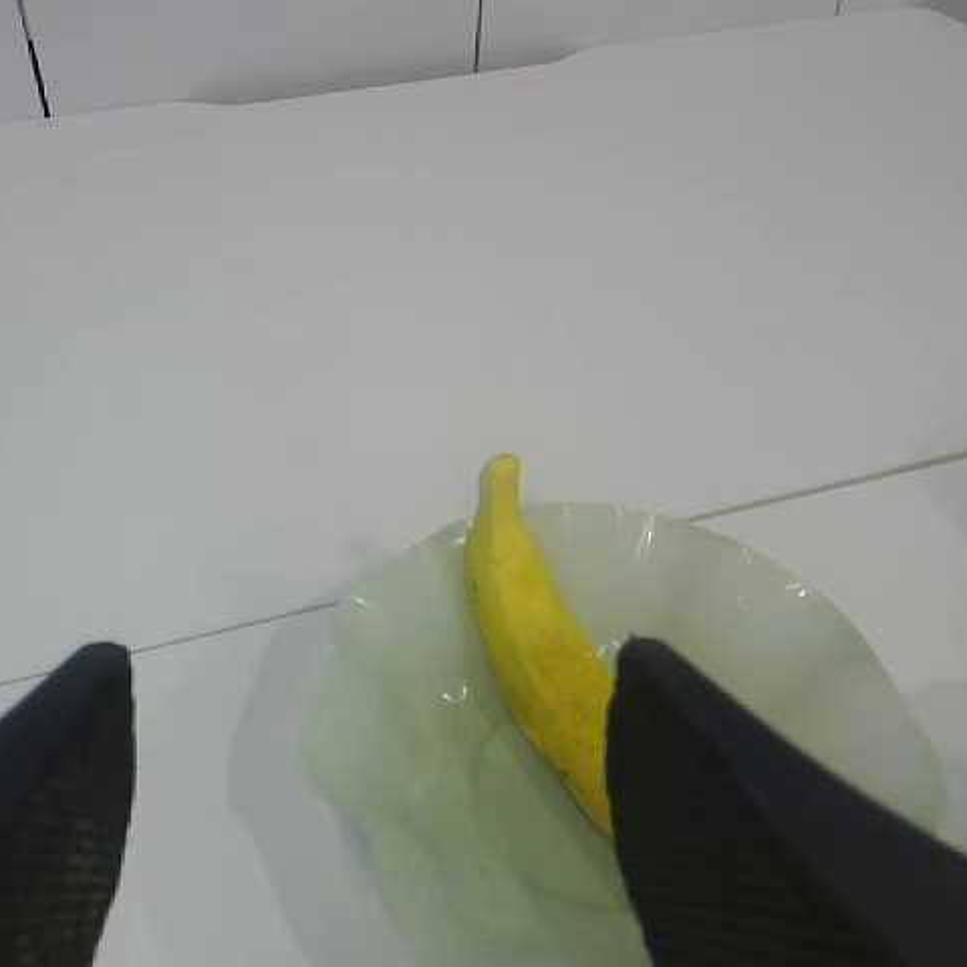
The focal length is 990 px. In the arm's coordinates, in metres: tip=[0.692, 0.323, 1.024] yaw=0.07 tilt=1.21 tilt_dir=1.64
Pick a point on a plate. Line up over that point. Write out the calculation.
Plate: at (794, 645)
Where the gripper would land: below the image
Gap right in the image ≈ 0.171 m
Gap up in the image ≈ 0.174 m
Image right, in the arm's axes = (cos(yaw), sin(yaw)) = (cos(0.07), sin(0.07)) = (0.998, 0.070)
Image up, in the arm's axes = (-sin(yaw), cos(yaw)) = (-0.070, 0.998)
Move = gap right × image right + gap up × image up = 0.171 × (0.998, 0.070) + 0.174 × (-0.070, 0.998) = (0.158, 0.186) m
Goal = tip + move = (0.692, 0.323) + (0.158, 0.186) = (0.850, 0.509) m
Length of the move = √(0.158² + 0.186²) = 0.244 m
Lined up to begin with (within 0.02 m)? 0.244 ≥ 0.02, so no
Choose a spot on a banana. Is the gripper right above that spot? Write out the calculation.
Banana: at (542, 653)
Where the gripper would land: below the image
Gap right in the image ≈ 0.072 m
Gap up in the image ≈ 0.172 m
Image right, in the arm's axes = (cos(yaw), sin(yaw)) = (cos(0.07), sin(0.07)) = (0.998, 0.070)
Image up, in the arm's axes = (-sin(yaw), cos(yaw)) = (-0.070, 0.998)
Move = gap right × image right + gap up × image up = 0.072 × (0.998, 0.070) + 0.172 × (-0.070, 0.998) = (0.060, 0.177) m
Goal = tip + move = (0.692, 0.323) + (0.060, 0.177) = (0.752, 0.500) m
Length of the move = √(0.060² + 0.177²) = 0.187 m
Lined up (within 0.02 m)? 0.187 ≥ 0.02, so no
